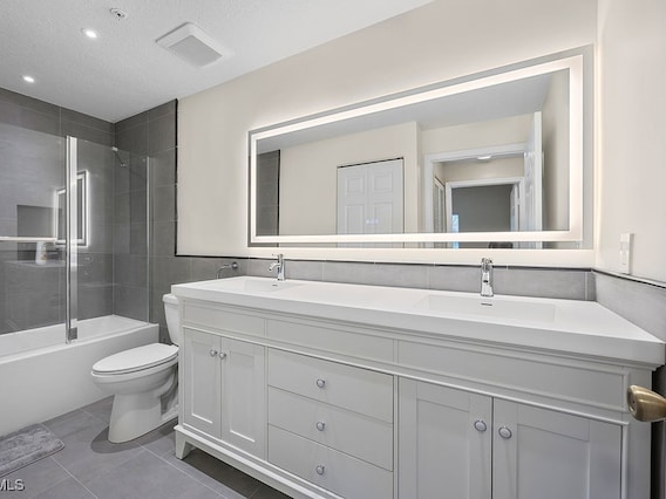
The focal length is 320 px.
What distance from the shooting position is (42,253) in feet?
7.52

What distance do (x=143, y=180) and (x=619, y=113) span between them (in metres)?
3.11

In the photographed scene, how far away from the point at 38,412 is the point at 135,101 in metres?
2.40

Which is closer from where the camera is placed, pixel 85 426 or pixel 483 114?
pixel 483 114

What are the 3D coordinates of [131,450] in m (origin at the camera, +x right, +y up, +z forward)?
(-1.15, -1.14, 1.74)

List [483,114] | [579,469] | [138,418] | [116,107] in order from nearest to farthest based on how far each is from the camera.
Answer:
[579,469], [483,114], [138,418], [116,107]

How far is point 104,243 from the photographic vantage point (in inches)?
106

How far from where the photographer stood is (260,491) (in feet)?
4.88

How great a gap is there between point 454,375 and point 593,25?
150cm

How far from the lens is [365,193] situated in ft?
5.90

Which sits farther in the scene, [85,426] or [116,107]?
[116,107]

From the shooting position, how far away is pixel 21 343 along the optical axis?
2129 millimetres

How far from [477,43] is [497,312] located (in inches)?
48.8

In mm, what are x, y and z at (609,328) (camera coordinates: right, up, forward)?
(741, -214, 890)

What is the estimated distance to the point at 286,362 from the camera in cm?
133

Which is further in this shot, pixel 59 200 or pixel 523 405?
pixel 59 200

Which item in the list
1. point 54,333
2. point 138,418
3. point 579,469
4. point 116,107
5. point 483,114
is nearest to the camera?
point 579,469

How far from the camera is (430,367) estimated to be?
3.47 ft

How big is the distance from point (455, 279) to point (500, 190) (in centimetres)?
46

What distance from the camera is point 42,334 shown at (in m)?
2.19

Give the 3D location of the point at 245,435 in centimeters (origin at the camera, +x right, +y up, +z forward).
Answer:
(-41, -87, 145)

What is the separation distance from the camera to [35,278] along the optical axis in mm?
2283

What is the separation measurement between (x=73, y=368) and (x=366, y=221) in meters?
2.29
